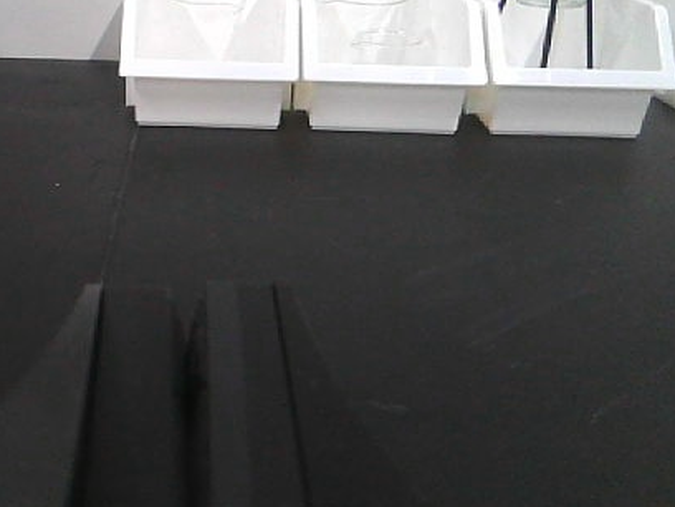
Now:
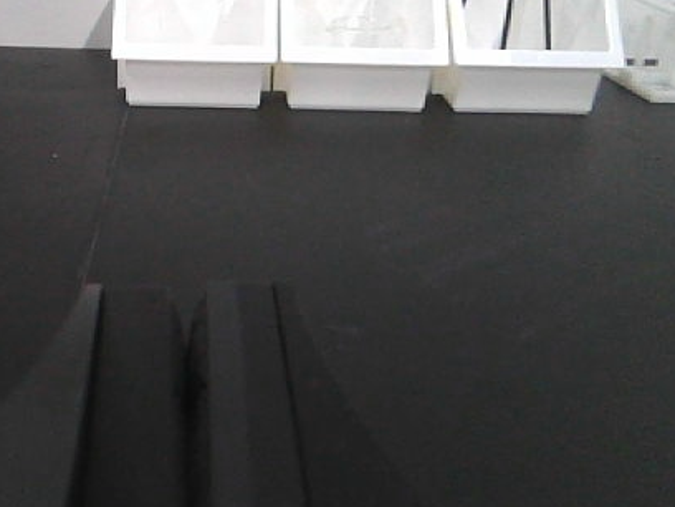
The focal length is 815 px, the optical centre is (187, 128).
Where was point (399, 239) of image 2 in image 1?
[440, 286]
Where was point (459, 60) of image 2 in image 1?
[496, 79]
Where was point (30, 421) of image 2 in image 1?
on the gripper
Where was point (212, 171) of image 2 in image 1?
[229, 202]
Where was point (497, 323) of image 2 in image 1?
[559, 394]
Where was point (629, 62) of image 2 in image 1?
out of view
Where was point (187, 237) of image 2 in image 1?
[202, 282]
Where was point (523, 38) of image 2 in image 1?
[564, 55]
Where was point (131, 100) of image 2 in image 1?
[140, 119]
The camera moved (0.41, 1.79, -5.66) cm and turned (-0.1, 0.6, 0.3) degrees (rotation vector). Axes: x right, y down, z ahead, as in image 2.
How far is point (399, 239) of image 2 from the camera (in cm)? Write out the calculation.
Match in image 1: (440, 286)
Lens distortion: small
Without the rotation = (440, 286) rotated by (0.1, -0.6, -0.3) degrees = (431, 283)
Shift in y = 283 − 239 = 44 px
Pixels from centre = 283 − 128 = 155 px
Depth = (focal length × move down − pixels from centre × move ahead) ÷ shift = (815 × 1.79 − 155 × (-5.66)) ÷ 44 = (1458.85 − (-877.3)) ÷ 44 = 2336.15 ÷ 44 = 53.1 cm
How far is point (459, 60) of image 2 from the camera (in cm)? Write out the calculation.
Match in image 1: (496, 79)
Lens distortion: small
Without the rotation = (496, 79) rotated by (0.1, -0.6, -0.3) degrees = (486, 76)
Shift in x = 486 − 459 = 27 px
Pixels from centre = 486 − 187 = 299 px
Depth = (focal length × move right − pixels from centre × move ahead) ÷ shift = (815 × 0.41 − 299 × (-5.66)) ÷ 27 = (334.15 − (-1692.34)) ÷ 27 = 2026.49 ÷ 27 = 75.1 cm
